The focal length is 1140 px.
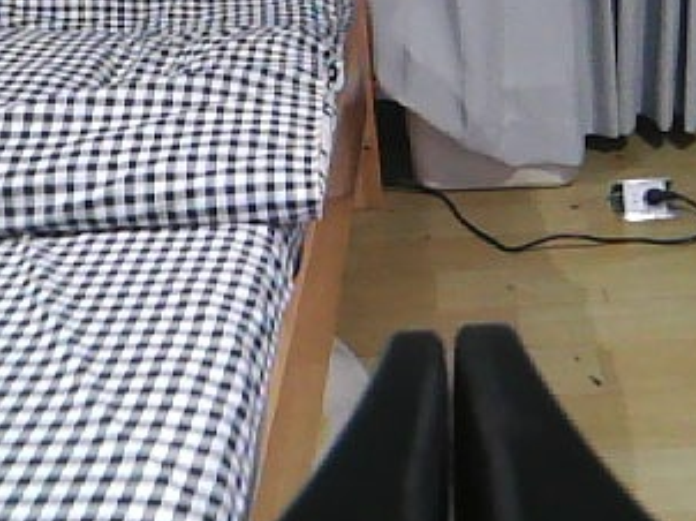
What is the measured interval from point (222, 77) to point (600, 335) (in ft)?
2.602

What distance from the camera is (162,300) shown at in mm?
1058

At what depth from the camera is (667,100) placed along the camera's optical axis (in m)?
2.295

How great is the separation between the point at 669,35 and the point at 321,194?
1292 mm

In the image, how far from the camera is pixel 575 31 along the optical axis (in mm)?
2084

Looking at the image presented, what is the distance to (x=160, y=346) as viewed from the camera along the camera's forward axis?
3.254 feet

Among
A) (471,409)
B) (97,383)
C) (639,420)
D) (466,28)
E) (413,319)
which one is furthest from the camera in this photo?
(466,28)

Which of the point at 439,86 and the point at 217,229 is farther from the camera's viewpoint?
the point at 439,86

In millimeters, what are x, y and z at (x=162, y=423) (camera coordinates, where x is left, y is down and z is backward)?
(138, 120, -902)

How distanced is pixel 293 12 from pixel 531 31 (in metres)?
0.585

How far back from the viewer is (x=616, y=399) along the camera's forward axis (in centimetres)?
164.7

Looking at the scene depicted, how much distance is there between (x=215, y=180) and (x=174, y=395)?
304 millimetres

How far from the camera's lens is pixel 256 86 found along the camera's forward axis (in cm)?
129.3

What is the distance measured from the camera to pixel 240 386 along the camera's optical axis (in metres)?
0.969

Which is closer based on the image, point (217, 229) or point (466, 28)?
point (217, 229)

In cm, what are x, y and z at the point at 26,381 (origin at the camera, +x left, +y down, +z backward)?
(25.5, 9.4, -96.6)

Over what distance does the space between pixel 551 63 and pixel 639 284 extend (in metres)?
0.469

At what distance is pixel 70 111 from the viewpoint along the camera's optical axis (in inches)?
49.08

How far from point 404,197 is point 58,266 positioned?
3.931ft

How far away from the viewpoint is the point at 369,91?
83.07 inches

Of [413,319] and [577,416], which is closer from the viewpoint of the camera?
[577,416]

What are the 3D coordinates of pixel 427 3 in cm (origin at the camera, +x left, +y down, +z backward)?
(-14.6, -47.3, -207.6)

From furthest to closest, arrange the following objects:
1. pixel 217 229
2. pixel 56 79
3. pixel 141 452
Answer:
pixel 56 79
pixel 217 229
pixel 141 452
